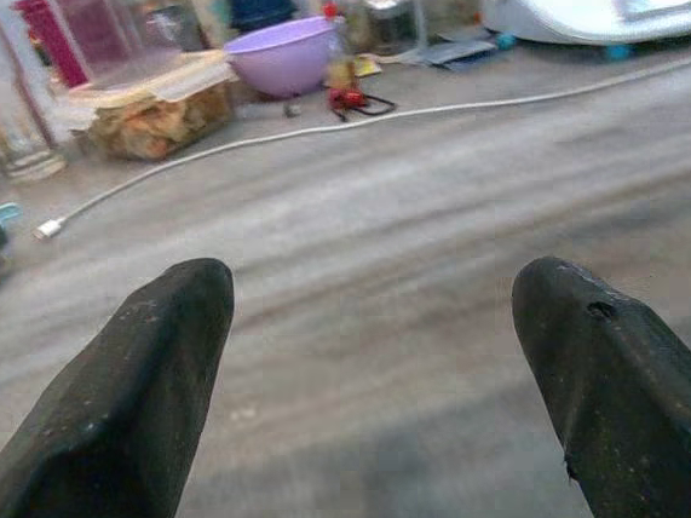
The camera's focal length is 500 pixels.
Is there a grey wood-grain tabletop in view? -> yes
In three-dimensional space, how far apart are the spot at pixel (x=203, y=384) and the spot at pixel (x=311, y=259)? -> about 16.6 cm
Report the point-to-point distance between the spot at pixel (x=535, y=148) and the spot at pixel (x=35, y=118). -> about 46.1 cm
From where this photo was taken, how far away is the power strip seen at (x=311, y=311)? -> no power strip in view
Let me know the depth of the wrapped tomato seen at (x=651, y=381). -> no wrapped tomato in view
